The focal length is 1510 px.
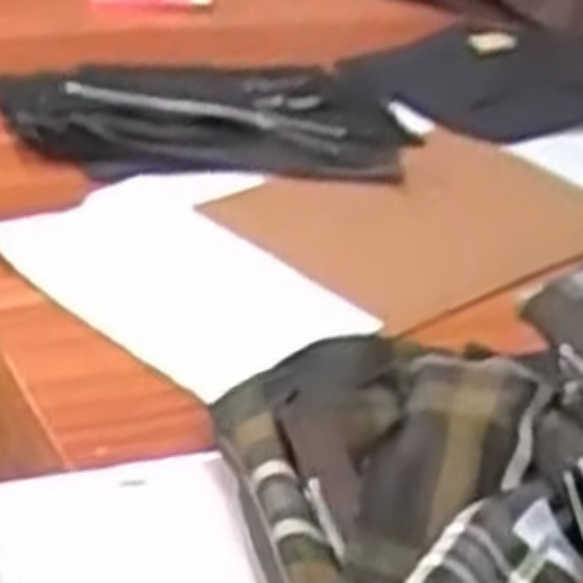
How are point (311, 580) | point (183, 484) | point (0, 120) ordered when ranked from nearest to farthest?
1. point (311, 580)
2. point (183, 484)
3. point (0, 120)

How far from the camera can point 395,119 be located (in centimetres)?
85.4

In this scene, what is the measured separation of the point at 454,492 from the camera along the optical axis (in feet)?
1.70

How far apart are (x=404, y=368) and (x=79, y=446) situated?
0.413ft

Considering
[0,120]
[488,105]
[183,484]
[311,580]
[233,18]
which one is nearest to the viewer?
[311,580]

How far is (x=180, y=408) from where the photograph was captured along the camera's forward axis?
60.2 cm

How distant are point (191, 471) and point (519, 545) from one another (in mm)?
136

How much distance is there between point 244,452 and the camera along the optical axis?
53.4 cm

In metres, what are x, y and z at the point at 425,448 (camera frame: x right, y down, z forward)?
(0.046, 0.055, 0.529)

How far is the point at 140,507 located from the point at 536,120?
1.449ft

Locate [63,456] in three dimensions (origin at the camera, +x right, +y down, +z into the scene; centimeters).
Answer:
(-8.6, 6.2, 56.3)

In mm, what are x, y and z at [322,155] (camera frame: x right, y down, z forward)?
(16, -72, 809)

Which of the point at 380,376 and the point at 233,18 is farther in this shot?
the point at 233,18

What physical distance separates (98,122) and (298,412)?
30.6cm

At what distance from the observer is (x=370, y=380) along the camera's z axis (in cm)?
56.1

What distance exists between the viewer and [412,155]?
0.82 meters

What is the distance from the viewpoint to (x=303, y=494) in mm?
517

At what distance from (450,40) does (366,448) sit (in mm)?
491

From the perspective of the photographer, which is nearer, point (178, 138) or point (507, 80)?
point (178, 138)

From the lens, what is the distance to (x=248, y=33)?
1.00 m

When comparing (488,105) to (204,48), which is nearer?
(488,105)

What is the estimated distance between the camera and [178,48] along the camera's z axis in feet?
3.21

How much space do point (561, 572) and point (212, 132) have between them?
14.98 inches
